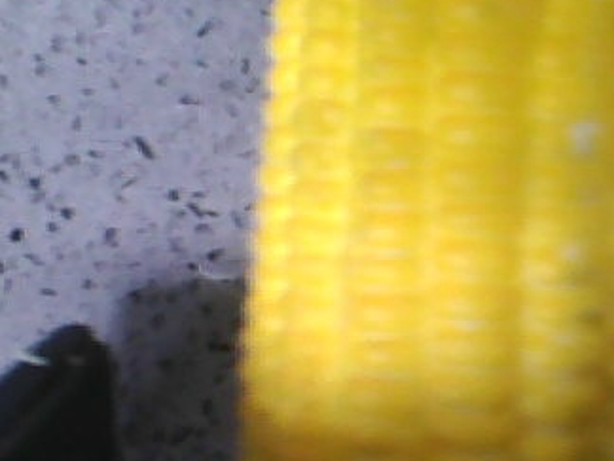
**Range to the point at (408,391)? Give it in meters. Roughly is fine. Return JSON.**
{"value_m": 0.09}

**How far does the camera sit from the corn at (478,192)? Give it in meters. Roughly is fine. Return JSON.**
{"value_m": 0.09}

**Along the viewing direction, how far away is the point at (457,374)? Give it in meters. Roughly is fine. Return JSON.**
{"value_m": 0.09}

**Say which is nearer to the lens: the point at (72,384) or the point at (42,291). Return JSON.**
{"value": "point at (72,384)"}

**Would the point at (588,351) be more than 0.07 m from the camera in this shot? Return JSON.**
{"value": true}

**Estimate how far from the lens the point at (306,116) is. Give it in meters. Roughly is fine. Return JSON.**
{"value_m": 0.10}

